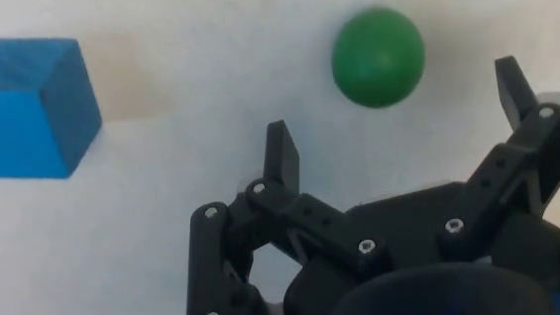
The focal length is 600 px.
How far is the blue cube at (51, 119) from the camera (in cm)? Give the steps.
Physical size ~ 6.8 cm
Edge pixels: (51, 39), (51, 177)
Size in pixels = 177 - 39 = 138 px
Distance = focal length * physical size / size in pixels = 600 * 6.8 / 138 = 29.6 cm
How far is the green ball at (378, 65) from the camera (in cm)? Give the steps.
Physical size ~ 4.2 cm
Edge pixels: (378, 8), (378, 107)
Size in pixels = 107 - 8 = 99 px
Distance = focal length * physical size / size in pixels = 600 * 4.2 / 99 = 25.5 cm
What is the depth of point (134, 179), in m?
0.357
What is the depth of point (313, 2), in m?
0.283
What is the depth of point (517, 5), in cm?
28.0
